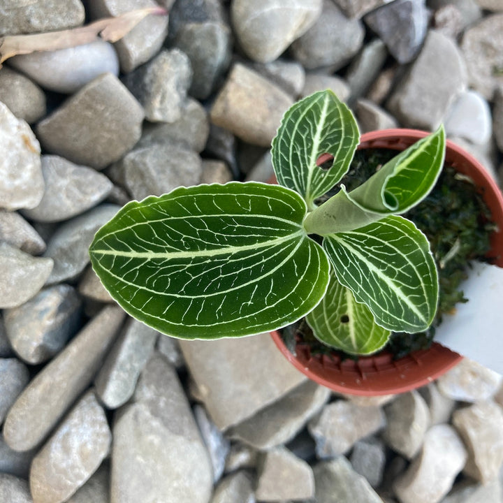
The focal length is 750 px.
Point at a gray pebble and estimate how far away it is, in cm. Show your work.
Location: (68, 65)
Edge pixels: (9, 63), (118, 61)
Apparent size = √((118 − 9)² + (63 − 61)²) = 109 px
True size ≈ 3.0 cm
Depth = focal length × true size / apparent size = 750 × 3.0 / 109 = 20.6 cm
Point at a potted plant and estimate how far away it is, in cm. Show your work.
Location: (288, 250)
Edge pixels: (92, 264), (425, 236)
Apparent size = √((425 − 92)² + (264 − 236)²) = 334 px
True size ≈ 7.3 cm
Depth = focal length × true size / apparent size = 750 × 7.3 / 334 = 16.4 cm
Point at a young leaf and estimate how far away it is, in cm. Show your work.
Location: (212, 260)
Edge pixels: (92, 260), (329, 264)
Apparent size = √((329 − 92)² + (264 − 260)²) = 237 px
True size ≈ 5.1 cm
Depth = focal length × true size / apparent size = 750 × 5.1 / 237 = 16.1 cm
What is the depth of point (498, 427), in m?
0.26
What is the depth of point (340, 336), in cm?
20.1
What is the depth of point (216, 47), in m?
0.22
